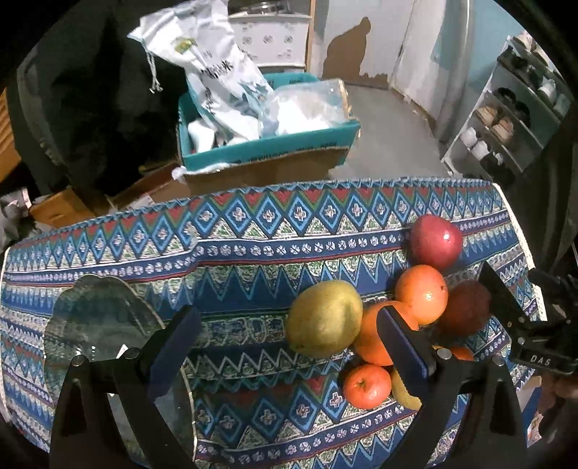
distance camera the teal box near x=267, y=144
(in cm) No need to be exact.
36 cm
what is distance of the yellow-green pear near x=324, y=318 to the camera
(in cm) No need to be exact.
15 cm
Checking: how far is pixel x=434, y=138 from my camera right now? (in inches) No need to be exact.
42 in
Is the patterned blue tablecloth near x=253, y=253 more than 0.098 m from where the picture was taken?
yes
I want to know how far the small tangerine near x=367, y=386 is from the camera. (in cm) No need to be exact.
15 cm
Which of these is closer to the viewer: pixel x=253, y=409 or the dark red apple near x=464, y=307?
pixel x=253, y=409
